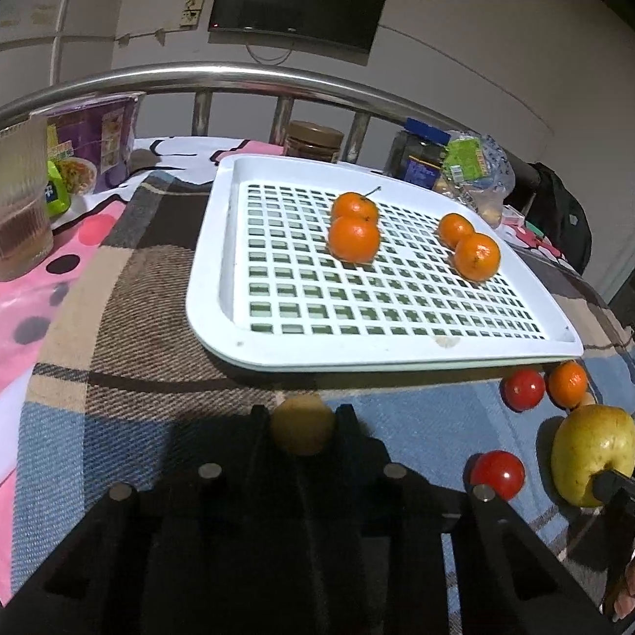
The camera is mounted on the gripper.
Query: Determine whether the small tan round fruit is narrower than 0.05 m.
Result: Yes
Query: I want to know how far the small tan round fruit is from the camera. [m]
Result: 0.110
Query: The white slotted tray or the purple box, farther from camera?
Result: purple box
